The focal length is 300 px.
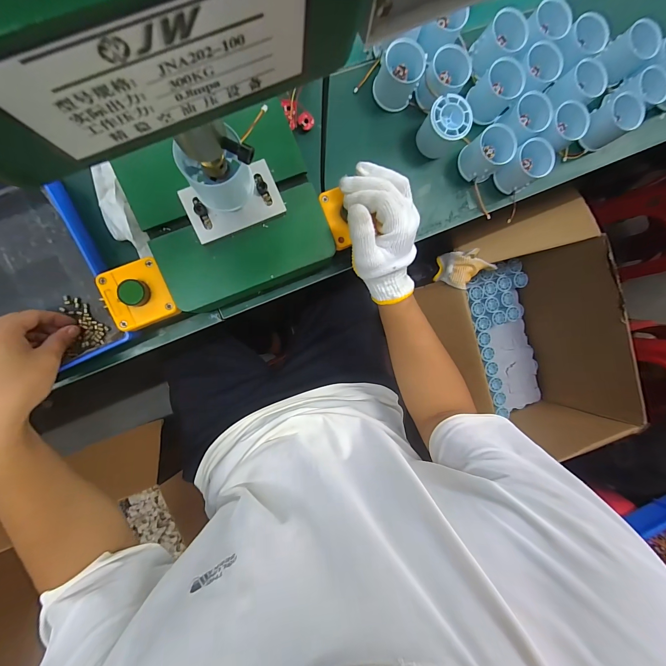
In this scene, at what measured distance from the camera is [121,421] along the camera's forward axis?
1162mm

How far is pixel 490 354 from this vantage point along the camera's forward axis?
112.4 centimetres

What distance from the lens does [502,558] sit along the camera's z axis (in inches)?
8.23

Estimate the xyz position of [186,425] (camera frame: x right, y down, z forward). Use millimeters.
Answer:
(-271, 171, 556)

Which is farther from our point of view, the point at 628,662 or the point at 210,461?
the point at 210,461

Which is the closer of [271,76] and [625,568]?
[271,76]

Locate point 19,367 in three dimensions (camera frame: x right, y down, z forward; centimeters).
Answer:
(-30.5, 3.3, 29.2)

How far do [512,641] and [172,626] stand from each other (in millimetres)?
236

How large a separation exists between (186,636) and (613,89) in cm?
83.7

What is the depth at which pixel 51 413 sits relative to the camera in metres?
1.05

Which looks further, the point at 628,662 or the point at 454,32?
the point at 454,32

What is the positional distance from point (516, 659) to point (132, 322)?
0.41 meters

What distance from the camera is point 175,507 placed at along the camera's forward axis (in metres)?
0.74

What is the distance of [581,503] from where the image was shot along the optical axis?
24.3 centimetres

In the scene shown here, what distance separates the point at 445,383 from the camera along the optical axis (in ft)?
1.41

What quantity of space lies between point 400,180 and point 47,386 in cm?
43.8

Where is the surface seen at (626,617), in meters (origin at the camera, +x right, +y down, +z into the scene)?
(0.163, 0.158, 0.167)

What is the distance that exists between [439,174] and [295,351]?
0.39 metres

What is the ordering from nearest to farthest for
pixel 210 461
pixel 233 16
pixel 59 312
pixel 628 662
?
pixel 233 16 < pixel 628 662 < pixel 59 312 < pixel 210 461

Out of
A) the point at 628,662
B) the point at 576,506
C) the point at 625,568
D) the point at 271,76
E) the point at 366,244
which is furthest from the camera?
the point at 366,244

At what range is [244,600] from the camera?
9.02 inches

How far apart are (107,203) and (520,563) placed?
52.5cm

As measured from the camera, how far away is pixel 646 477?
0.86 metres
